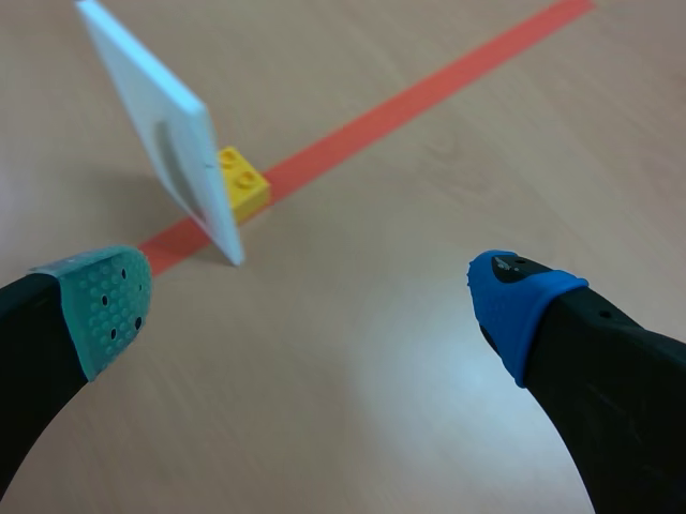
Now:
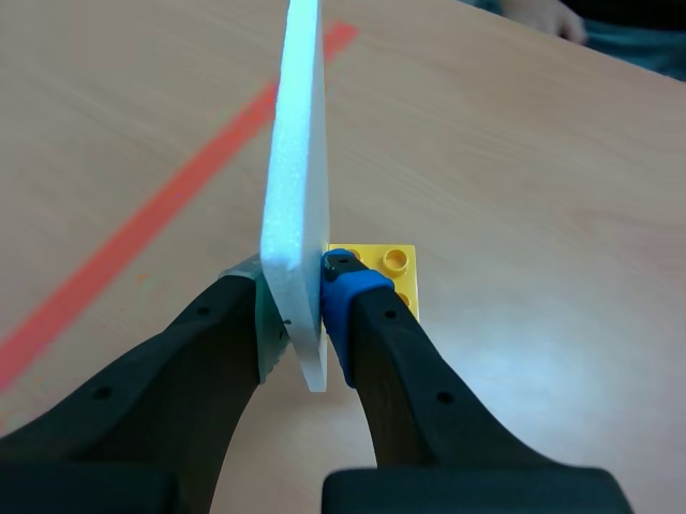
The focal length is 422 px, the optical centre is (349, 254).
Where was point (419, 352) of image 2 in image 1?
on the gripper
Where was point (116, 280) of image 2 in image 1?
[318, 179]
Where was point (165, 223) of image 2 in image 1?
[370, 142]
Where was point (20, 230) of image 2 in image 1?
[247, 104]
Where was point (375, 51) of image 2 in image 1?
[613, 37]
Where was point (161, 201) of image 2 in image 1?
[371, 121]
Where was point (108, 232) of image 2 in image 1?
[320, 133]
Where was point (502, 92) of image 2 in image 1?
out of view
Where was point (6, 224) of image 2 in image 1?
[237, 94]
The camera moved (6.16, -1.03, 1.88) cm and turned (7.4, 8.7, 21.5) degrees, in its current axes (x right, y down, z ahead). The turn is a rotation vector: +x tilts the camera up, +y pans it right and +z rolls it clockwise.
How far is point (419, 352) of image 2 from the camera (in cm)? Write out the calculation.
Same point in image 1: it moves with the camera, so can't triangulate
Depth by eye: about 7.4 cm
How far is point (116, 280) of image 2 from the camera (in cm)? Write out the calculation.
Same point in image 1: (318, 179)
Lens distortion: small
Without the rotation = (318, 179) rotated by (-7.4, -8.7, -21.5) degrees = (239, 261)
Disparity in x = 239 - 116 = 123 px
Pixels from centre = 239 - 349 = -110 px
Depth = (focal length * move right - pixels from centre * move ahead) / disparity = (422 * 6.16 - (-110) * 1.88) / 123 = (2599.52 - (-206.8)) / 123 = 2806.32 / 123 = 22.8 cm
